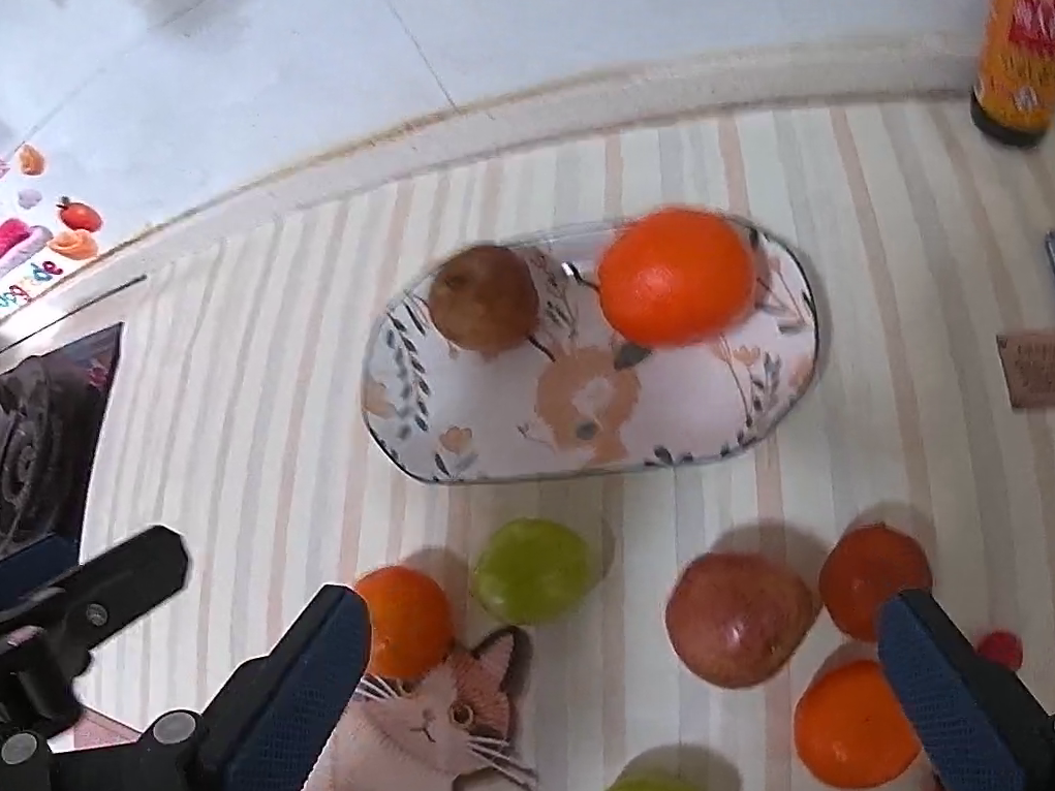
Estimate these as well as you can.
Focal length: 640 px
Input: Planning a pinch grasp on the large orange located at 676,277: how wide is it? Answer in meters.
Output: About 0.084 meters
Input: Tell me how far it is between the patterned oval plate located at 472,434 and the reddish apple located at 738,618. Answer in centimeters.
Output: About 19.4 centimeters
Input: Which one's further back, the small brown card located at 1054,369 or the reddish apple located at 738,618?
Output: The small brown card
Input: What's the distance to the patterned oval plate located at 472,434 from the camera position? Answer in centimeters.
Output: About 37.5 centimeters
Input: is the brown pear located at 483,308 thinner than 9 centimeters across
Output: Yes
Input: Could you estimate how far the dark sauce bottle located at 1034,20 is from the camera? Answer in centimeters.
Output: About 26.5 centimeters
